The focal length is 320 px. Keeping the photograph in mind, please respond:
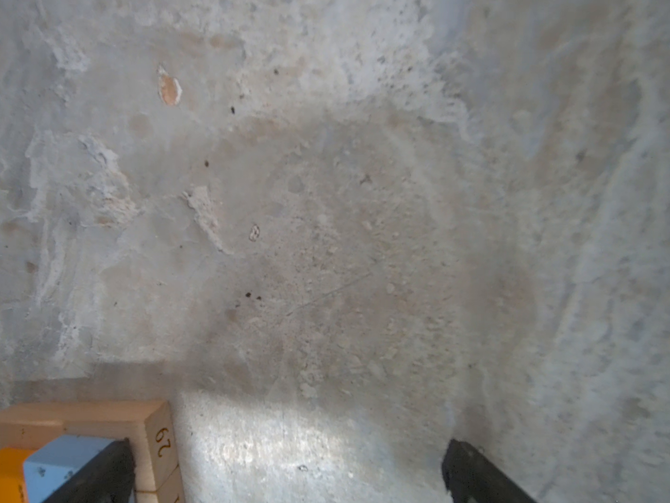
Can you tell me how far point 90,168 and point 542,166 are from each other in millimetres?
147

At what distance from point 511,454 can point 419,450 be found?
2.6cm

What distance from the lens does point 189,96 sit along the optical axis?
0.10m

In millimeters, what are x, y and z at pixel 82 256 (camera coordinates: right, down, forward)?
(-97, 1, 109)

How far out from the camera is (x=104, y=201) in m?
0.11

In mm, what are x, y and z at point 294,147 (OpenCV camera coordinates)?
(-14, -30, 103)

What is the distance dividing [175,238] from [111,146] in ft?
0.13

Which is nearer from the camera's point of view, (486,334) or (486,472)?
(486,472)

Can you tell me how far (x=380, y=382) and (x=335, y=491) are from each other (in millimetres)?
40

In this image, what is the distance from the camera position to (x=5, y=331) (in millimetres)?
113

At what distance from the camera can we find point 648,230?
0.10 meters

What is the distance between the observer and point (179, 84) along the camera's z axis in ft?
0.34

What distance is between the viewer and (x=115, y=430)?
0.10 metres

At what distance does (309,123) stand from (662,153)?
0.09 meters

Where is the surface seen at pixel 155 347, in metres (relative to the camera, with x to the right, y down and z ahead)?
(-0.068, 0.034, 0.109)

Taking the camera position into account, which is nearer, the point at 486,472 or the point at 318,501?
the point at 486,472

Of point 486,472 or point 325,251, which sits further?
point 325,251

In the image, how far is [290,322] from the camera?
0.10 m

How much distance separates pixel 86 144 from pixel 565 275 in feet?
0.53

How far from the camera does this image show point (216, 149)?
10.5 cm

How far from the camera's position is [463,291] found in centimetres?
10.1
